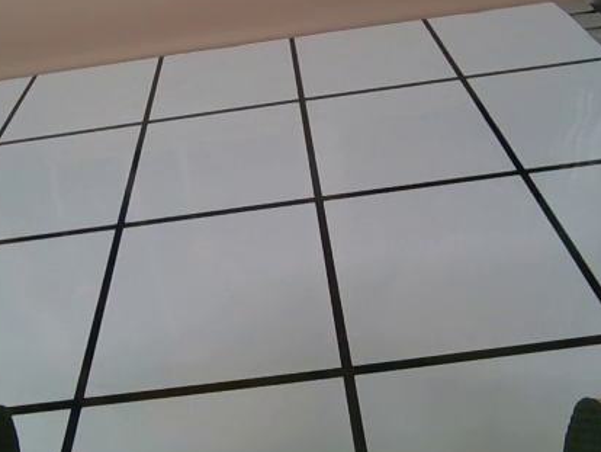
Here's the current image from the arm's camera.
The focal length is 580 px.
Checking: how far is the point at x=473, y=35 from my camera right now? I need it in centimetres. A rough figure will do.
Approx. 40 centimetres

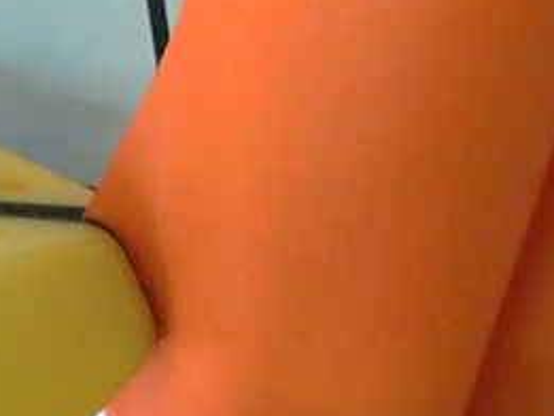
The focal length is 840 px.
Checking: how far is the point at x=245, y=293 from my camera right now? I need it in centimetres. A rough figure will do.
Approx. 8 centimetres

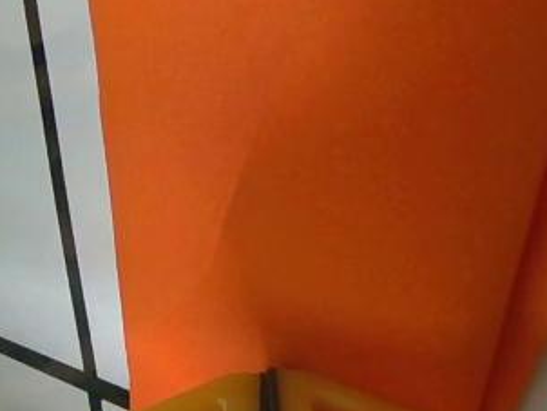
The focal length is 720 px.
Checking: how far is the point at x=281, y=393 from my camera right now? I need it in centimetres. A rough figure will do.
Approx. 8 centimetres

